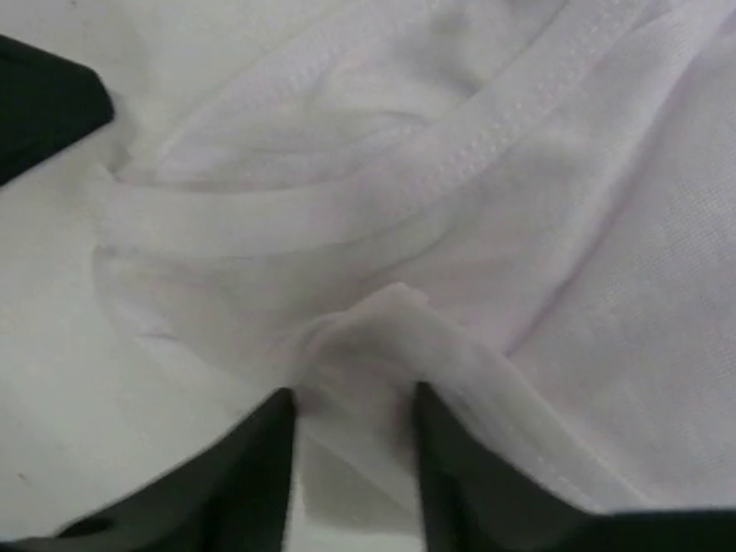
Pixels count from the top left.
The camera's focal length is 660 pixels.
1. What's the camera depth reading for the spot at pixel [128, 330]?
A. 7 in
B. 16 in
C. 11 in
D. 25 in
A
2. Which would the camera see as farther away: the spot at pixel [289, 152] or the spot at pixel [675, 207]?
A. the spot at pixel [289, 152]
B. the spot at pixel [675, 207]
A
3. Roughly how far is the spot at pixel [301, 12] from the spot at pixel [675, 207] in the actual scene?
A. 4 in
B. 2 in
A
